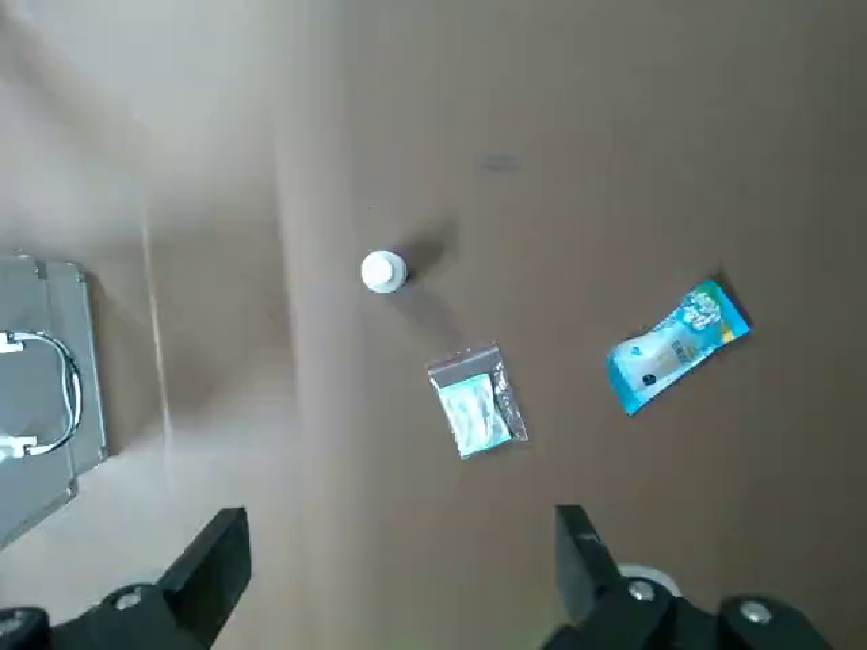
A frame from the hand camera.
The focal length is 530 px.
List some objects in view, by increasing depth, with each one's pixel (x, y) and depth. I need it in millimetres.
- white bottle: [382, 271]; 544 mm
- gray metal case: [52, 298]; 576 mm
- blue snack packet: [706, 320]; 619 mm
- clear plastic bag: [474, 390]; 640 mm

